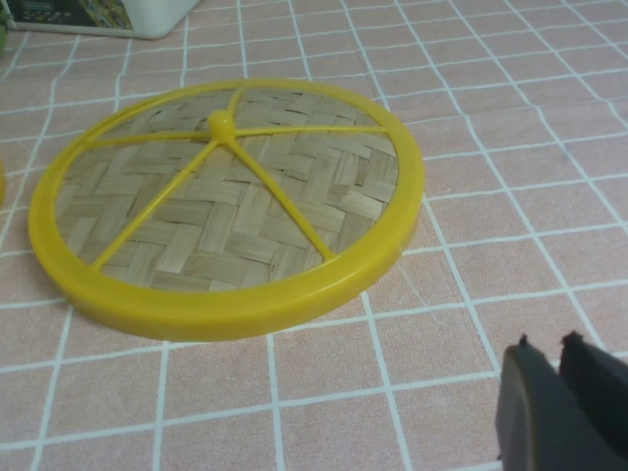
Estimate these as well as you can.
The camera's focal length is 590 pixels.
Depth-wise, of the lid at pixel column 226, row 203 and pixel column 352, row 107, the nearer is the lid at pixel column 226, row 203.
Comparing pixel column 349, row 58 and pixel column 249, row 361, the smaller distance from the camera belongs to pixel column 249, row 361.
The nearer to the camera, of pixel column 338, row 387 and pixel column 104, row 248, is pixel column 338, row 387.
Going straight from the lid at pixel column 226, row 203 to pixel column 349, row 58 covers 9 in.
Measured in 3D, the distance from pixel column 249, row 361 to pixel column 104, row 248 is 4 in.
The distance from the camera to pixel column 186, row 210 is 12 in.
